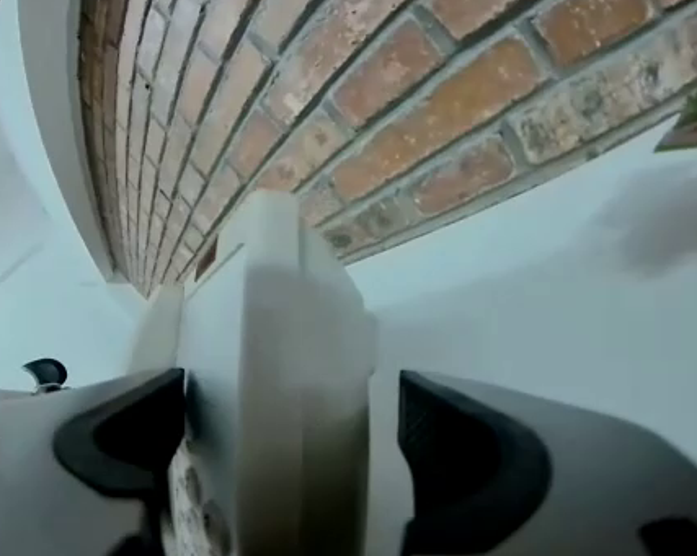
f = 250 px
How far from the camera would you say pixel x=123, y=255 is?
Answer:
~98.5 cm
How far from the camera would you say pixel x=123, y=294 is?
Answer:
~143.4 cm
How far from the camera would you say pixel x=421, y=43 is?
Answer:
~14.8 cm
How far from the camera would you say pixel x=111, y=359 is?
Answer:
~132.9 cm
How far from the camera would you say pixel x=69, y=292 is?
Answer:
~117.5 cm
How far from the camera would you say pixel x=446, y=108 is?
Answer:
~18.0 cm
